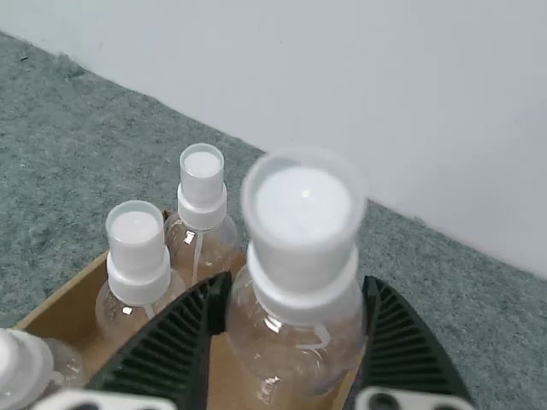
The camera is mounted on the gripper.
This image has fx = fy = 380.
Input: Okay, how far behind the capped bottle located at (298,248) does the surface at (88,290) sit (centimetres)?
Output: 15.1 cm
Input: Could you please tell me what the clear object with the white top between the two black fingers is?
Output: It is a clear plastic bottle with a white nozzle and a transparent cap.
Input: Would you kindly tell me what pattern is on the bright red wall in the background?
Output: The wall is actually plain white.
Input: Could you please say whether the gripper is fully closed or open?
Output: Open, with its fingers around a bottle.
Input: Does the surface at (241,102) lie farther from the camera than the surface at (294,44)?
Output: yes
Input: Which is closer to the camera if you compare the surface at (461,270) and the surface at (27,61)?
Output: the surface at (461,270)
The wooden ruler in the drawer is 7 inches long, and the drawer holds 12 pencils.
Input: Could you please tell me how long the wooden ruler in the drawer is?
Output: The wooden ruler is 7 inches long.
